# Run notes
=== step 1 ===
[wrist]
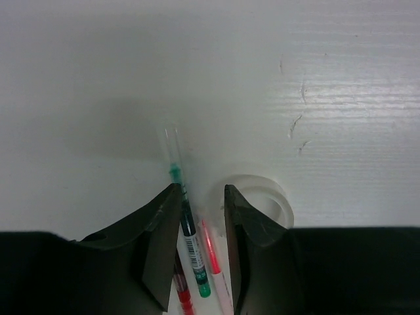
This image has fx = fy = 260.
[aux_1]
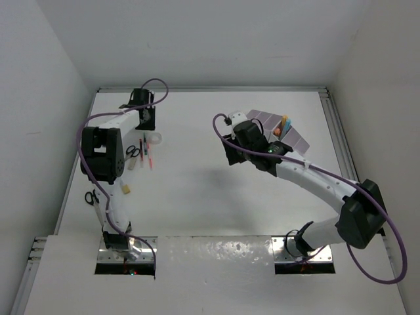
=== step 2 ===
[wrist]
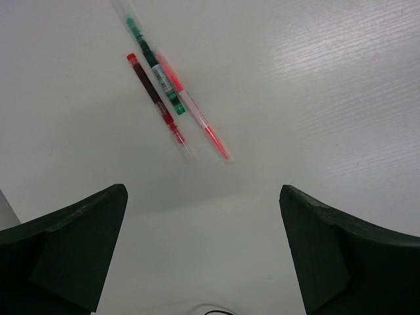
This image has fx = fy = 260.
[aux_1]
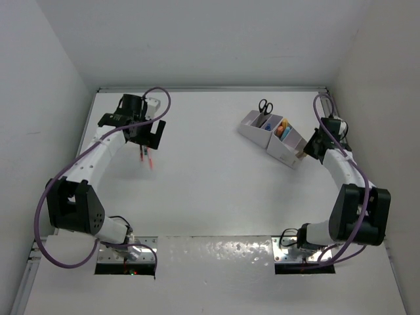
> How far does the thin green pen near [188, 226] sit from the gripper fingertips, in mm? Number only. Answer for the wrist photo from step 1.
54
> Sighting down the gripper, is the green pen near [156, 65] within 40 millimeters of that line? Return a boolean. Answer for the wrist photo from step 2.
false
